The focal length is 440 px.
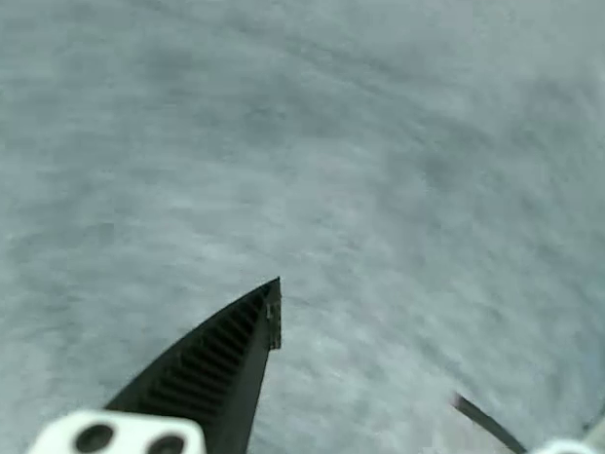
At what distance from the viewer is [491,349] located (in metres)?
0.171

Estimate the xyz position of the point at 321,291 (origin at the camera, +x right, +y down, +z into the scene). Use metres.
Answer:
(0.007, 0.026, 0.174)

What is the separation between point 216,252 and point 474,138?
106 millimetres

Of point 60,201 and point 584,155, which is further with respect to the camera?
point 60,201

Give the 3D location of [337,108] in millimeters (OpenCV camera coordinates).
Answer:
(13, -43, 162)

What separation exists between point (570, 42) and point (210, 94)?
127mm

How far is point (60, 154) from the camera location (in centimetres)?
17.5

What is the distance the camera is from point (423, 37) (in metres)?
0.155

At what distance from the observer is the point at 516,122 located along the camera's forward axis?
0.514ft

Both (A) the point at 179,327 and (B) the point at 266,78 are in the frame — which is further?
(A) the point at 179,327

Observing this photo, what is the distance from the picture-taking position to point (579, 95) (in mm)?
153

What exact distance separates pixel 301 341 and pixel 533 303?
3.54 inches

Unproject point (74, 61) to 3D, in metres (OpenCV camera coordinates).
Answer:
(-0.087, -0.063, 0.168)

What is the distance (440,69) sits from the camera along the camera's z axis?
0.512 ft

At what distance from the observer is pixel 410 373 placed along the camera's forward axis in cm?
17.5

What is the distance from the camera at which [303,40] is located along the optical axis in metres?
0.159

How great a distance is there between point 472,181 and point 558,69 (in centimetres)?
4.7

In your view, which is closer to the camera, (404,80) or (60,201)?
(404,80)

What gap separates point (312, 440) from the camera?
183mm

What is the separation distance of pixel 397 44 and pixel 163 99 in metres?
0.088

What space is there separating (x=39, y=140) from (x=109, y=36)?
50 millimetres
